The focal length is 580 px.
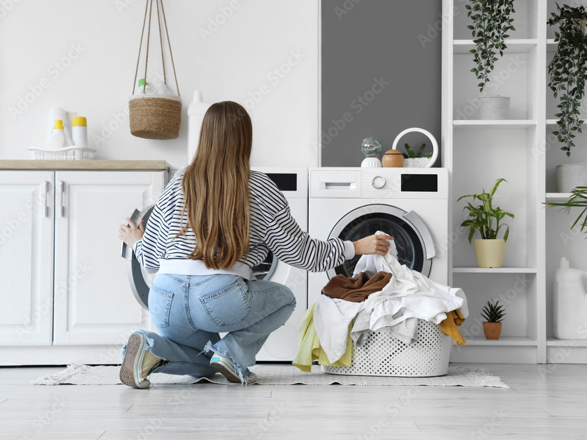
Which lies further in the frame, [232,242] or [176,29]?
[176,29]

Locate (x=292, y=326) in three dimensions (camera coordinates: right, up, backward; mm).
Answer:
(-6, -494, -2661)

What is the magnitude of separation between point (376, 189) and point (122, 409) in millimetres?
1519

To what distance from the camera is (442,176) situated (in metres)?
2.72

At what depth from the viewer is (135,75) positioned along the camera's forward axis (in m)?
3.22

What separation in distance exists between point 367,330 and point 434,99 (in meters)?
1.47

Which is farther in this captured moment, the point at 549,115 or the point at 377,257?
the point at 549,115

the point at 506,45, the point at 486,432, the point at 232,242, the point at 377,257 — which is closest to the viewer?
the point at 486,432

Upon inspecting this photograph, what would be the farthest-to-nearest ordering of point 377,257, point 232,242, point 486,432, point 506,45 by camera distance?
point 506,45 > point 377,257 > point 232,242 > point 486,432

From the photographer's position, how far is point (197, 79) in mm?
3243

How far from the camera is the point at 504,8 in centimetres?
300

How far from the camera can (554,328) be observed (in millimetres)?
2936

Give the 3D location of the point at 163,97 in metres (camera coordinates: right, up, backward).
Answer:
(-0.68, 0.64, -3.01)

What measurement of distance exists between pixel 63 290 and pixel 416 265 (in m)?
1.62

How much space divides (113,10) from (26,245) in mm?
1456

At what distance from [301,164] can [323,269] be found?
1.27m

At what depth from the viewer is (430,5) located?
10.3 feet

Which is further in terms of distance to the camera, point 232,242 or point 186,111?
point 186,111

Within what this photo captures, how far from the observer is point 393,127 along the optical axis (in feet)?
10.2

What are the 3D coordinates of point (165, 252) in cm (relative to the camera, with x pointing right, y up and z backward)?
(-43, -11, -196)

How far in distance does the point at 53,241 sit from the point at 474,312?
2144 mm

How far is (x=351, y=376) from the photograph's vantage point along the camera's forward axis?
2.28 metres

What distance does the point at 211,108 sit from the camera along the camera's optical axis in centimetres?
199
